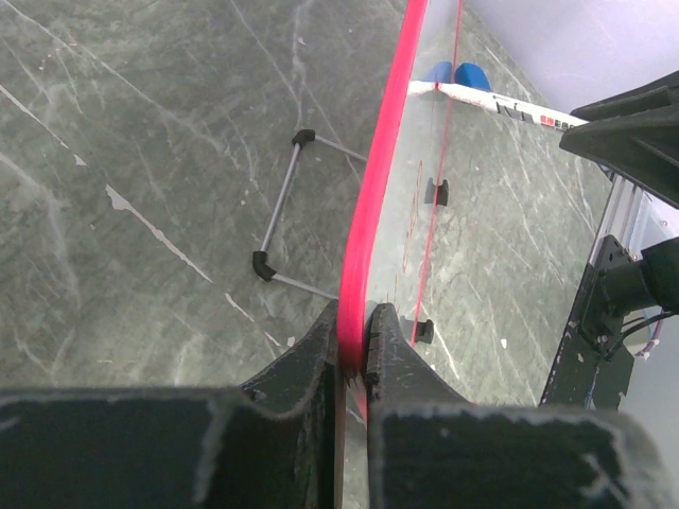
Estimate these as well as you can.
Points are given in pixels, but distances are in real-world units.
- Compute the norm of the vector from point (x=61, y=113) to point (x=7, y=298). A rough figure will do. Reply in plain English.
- My estimate is 14 centimeters.
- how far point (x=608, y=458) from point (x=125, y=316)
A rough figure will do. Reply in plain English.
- It comes to 33 centimeters.
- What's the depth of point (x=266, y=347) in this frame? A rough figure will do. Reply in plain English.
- I'd estimate 36 centimeters.
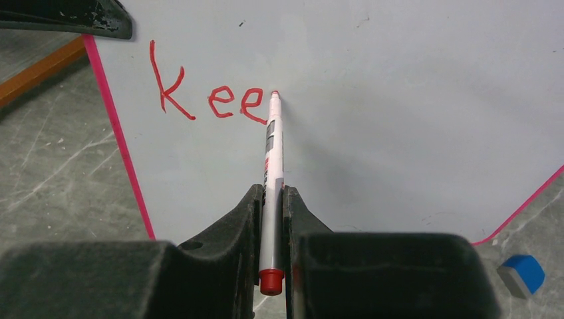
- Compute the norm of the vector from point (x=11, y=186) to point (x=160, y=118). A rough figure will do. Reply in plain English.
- My estimate is 27 centimeters.
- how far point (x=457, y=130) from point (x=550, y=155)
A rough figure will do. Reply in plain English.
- It comes to 12 centimeters.
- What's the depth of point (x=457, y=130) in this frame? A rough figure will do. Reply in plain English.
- I'd estimate 24 centimeters.
